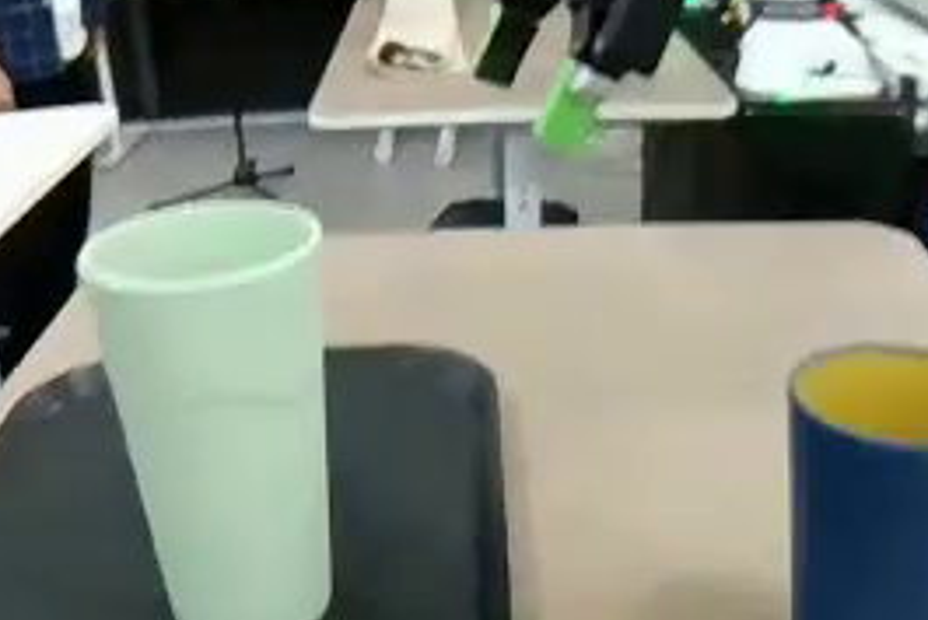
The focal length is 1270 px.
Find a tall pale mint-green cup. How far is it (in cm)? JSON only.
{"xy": [211, 422], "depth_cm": 44.3}
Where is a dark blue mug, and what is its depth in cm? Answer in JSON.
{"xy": [901, 516], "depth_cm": 39.3}
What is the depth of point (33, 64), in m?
2.14
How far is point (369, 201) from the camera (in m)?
3.62
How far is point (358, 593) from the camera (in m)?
0.53
